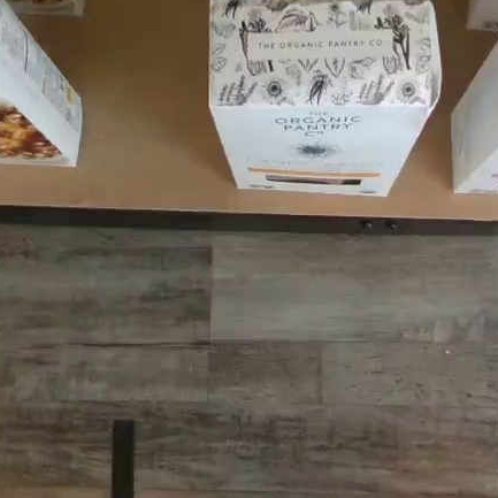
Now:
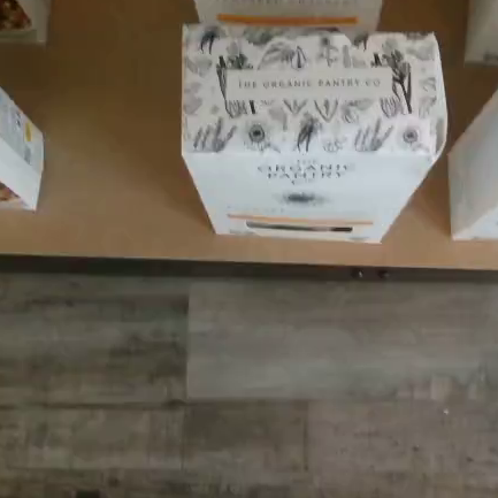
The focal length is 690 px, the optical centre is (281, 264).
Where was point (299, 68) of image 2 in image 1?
[311, 31]
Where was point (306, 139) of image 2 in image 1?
[317, 94]
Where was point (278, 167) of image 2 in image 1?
[293, 119]
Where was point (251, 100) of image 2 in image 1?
[269, 59]
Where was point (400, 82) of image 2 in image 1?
[400, 42]
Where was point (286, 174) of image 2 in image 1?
[300, 126]
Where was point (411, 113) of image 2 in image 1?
[409, 69]
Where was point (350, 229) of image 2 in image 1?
[359, 181]
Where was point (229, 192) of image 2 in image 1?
[250, 144]
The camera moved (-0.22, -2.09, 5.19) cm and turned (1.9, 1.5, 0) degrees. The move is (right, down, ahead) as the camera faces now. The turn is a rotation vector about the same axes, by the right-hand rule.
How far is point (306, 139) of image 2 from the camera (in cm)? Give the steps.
In image 1: (317, 94)
Lens distortion: small
Without the rotation = (317, 94) rotated by (-1.9, -1.5, 0) degrees = (299, 118)
Shift in y = 118 - 139 = -21 px
Pixels from centre = 118 - 264 = -146 px
Depth = (focal length * move down - pixels from centre * move ahead) / shift = (690 * (-2.09) - (-146) * 5.19) / (-21) = (-1442.1 - (-757.74)) / (-21) = -684.36 / (-21) = 32.6 cm
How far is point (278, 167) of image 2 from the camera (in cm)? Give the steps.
In image 1: (293, 119)
Lens distortion: small
Without the rotation = (293, 119) rotated by (-1.9, -1.5, 0) degrees = (275, 143)
Shift in y = 143 - 167 = -24 px
Pixels from centre = 143 - 264 = -121 px
Depth = (focal length * move down - pixels from centre * move ahead) / shift = (690 * (-2.09) - (-121) * 5.19) / (-24) = (-1442.1 - (-627.99)) / (-24) = -814.11 / (-24) = 33.9 cm
